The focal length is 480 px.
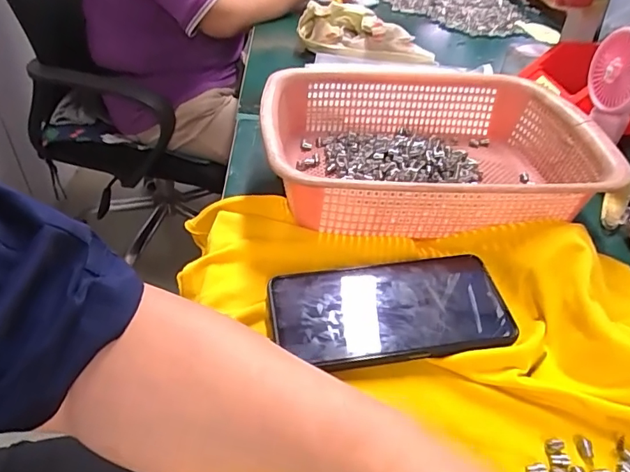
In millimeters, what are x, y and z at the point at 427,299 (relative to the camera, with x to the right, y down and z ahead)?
(79, 45, 341)

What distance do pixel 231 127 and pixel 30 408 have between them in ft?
2.969

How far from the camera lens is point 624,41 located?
452mm

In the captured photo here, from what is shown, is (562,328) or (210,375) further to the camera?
(562,328)

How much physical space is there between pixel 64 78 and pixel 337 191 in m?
0.833

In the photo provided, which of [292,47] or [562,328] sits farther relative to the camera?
[292,47]

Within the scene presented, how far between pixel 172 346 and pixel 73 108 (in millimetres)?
1086

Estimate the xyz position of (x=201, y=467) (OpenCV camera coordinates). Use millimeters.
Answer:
(-54, 111, 230)

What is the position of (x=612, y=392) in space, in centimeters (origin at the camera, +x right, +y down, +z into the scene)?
(18.4, 9.7, 30.4)

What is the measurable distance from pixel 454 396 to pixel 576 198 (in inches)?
7.39

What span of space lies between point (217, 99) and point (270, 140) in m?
0.740

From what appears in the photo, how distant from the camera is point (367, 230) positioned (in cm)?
39.3

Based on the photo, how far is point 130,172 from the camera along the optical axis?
1.090m

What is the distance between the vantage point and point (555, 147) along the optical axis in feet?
1.537

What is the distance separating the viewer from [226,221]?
0.412 m

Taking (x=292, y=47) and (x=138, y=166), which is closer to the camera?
(x=292, y=47)

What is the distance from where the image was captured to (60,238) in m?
0.235

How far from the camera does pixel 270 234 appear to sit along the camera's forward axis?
39.7 centimetres

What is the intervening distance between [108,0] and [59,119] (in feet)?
1.002

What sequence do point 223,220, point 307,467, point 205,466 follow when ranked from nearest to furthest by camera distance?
point 307,467 < point 205,466 < point 223,220

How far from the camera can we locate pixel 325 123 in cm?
53.4

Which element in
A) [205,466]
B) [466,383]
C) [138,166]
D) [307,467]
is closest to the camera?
[307,467]

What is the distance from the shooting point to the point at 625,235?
0.451m
